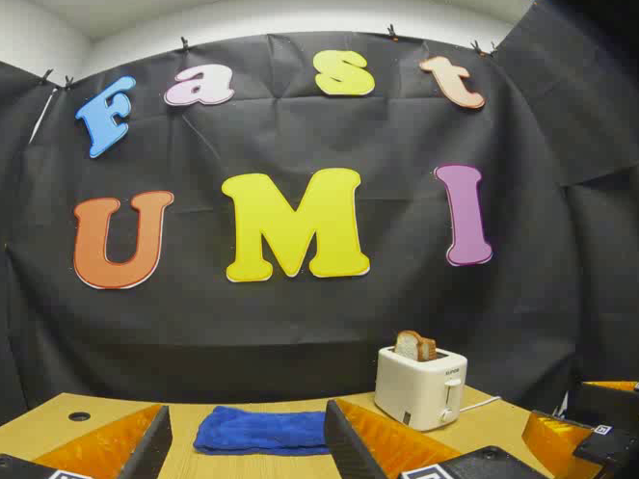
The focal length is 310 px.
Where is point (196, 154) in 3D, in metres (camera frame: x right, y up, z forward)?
(-0.309, 0.263, 0.740)

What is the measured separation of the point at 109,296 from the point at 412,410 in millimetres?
729

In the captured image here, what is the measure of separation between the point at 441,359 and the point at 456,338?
0.240 m

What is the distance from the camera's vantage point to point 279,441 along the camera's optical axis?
16.22 inches

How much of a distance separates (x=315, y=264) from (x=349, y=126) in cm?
43.7

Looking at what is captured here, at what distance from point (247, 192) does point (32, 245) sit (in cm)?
64.1

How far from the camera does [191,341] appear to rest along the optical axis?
611 mm

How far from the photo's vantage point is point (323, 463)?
0.372 metres

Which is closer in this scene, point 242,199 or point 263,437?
point 263,437

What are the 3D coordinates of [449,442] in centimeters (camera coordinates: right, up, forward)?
(26.8, -38.8, 40.8)

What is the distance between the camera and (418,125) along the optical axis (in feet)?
2.717

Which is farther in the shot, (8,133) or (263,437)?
(8,133)

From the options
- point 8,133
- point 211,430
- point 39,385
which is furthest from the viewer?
point 8,133

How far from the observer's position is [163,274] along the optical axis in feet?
2.103

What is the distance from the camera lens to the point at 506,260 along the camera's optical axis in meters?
0.714

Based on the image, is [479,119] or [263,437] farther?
[479,119]

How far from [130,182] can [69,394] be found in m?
0.680

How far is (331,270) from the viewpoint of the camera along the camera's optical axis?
70.0cm

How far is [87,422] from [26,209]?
2.368 ft

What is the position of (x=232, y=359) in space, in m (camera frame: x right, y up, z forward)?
(-0.186, -0.303, 0.620)

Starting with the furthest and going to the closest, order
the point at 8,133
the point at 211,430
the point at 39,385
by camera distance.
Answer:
1. the point at 8,133
2. the point at 39,385
3. the point at 211,430

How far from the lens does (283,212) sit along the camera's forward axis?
0.713m

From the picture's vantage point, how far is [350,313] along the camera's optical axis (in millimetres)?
689
